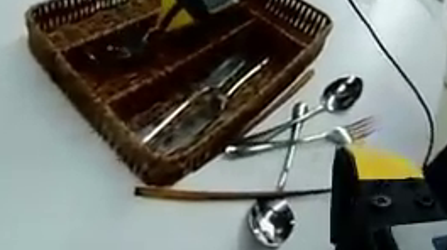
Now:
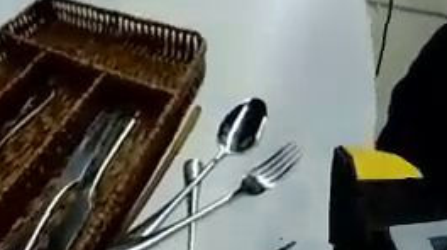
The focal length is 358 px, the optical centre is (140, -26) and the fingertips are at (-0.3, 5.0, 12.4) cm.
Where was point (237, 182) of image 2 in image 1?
[330, 129]
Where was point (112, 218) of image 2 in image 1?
[235, 123]
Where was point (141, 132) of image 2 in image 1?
[269, 71]
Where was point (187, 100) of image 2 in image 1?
[307, 61]
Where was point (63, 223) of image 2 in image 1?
[196, 115]
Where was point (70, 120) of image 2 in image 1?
[219, 44]
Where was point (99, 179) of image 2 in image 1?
[232, 93]
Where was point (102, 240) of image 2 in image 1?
[224, 136]
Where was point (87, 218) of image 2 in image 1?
[217, 116]
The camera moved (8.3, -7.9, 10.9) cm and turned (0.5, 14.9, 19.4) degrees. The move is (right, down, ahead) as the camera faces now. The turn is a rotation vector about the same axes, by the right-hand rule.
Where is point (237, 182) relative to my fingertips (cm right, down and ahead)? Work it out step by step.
In image 1: (330, 129)
Lens distortion: too large to triangulate
Depth ≈ 28.8 cm
Right of the camera ≈ 9.1 cm
Down from the camera ≈ 19.6 cm
From the fingertips = (right, down, depth) - fingertips = (9.1, 19.6, 28.8) - (-0.3, 5.0, 12.4) = (9.4, 14.6, 16.4) cm
Would the fingertips close on that exact spot? no
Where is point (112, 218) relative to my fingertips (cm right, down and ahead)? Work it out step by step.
In image 1: (235, 123)
Lens distortion: too large to triangulate
Depth ≈ 23.7 cm
Right of the camera ≈ -2.3 cm
Down from the camera ≈ 19.5 cm
From the fingertips = (right, down, depth) - fingertips = (-2.3, 19.5, 23.7) - (-0.3, 5.0, 12.4) = (-2.0, 14.5, 11.3) cm
Would the fingertips close on that exact spot? no
